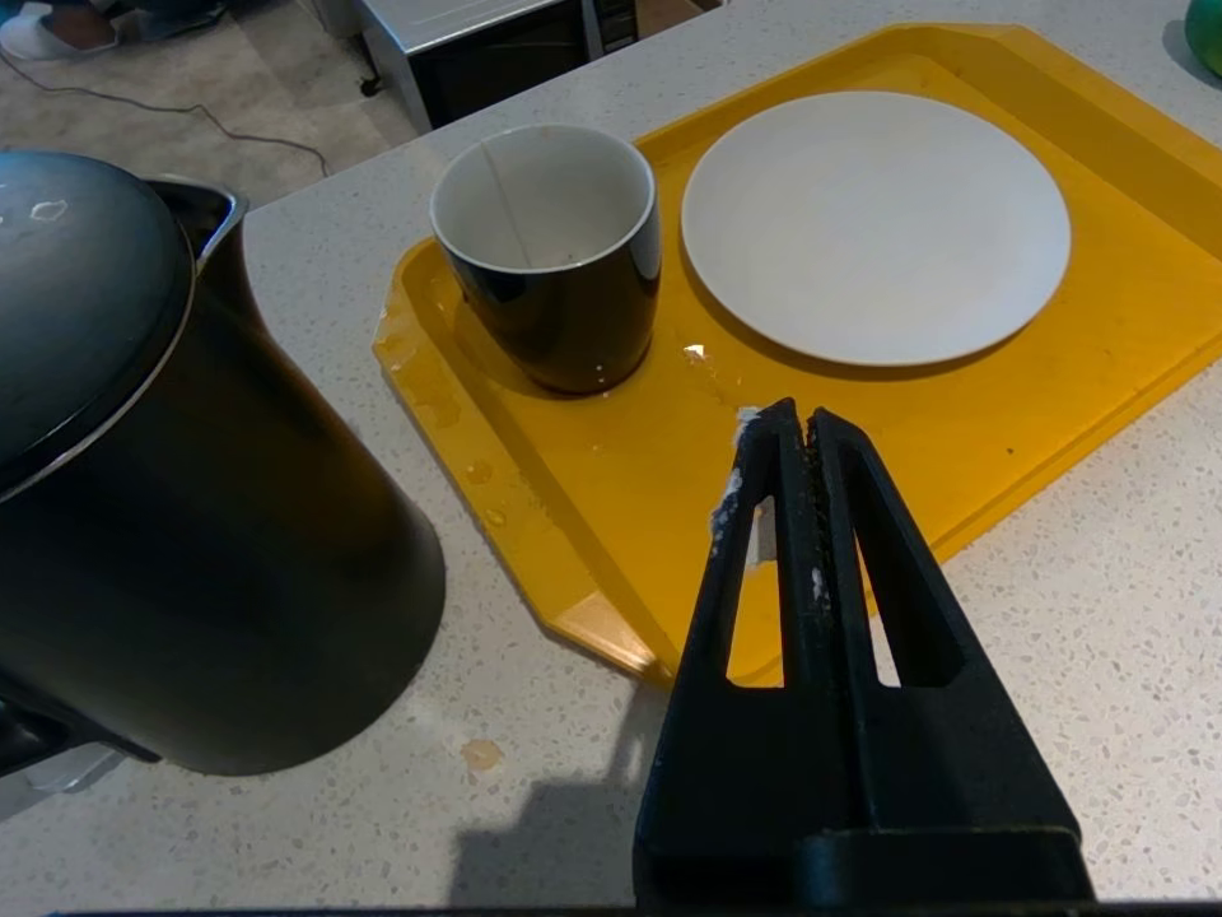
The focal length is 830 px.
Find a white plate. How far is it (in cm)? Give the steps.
Pixel: (873, 222)
Opposite edges: (681, 228), (1071, 228)
Span in pixels = 1071 - 681 = 390 px
True span: about 20.6 cm
Depth = focal length * true span / span in pixels = 830 * 20.6 / 390 = 43.8 cm
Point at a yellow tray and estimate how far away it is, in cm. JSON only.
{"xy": [1184, 293], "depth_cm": 43.4}
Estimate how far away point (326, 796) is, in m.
0.310
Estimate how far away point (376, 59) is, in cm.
184.6
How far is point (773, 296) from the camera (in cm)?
42.1
